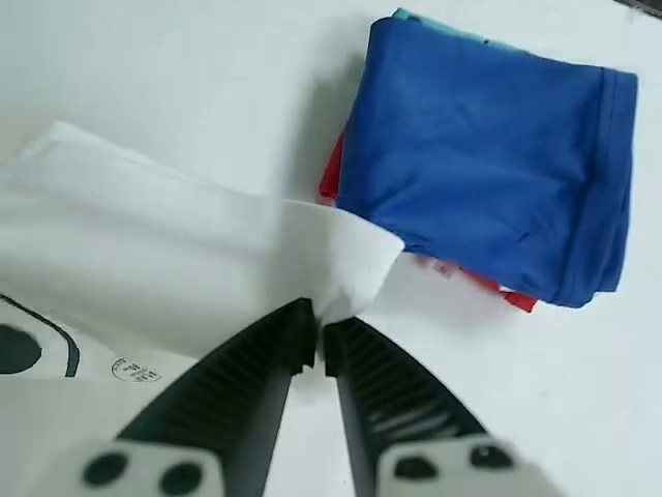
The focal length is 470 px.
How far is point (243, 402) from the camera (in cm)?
9.3
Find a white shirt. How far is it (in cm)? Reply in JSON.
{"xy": [167, 269], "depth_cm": 16.9}
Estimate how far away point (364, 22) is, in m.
0.333
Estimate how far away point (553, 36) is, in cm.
36.7
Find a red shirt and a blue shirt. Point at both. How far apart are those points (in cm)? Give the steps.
Red shirt: at (329, 178), depth: about 28.8 cm
Blue shirt: at (486, 155), depth: about 26.6 cm
Difference in the image plane: about 9.1 cm
Depth difference = 28.8 - 26.6 = 2.2 cm
Distance = sqrt(difference in the image plane^2 + depth difference^2) = sqrt(9.1^2 + 2.2^2) = 9.4 cm
